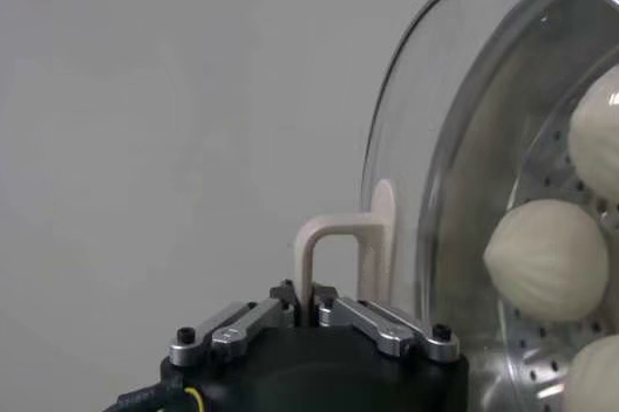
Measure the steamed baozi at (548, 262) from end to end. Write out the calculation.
Actual size: about 7.5 cm
Edge pixels: (524, 312), (577, 205)
Size in pixels = sqrt((577 - 524)^2 + (312 - 205)^2) = 119 px
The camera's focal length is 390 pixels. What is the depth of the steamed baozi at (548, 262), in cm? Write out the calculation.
Distance = focal length * actual size / size in pixels = 390 * 7.5 / 119 = 24.6 cm
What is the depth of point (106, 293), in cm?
53.6
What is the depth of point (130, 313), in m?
0.536
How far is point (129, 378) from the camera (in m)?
0.541
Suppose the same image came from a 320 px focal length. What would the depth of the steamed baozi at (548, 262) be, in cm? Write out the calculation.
Distance = focal length * actual size / size in pixels = 320 * 7.5 / 119 = 20.2 cm
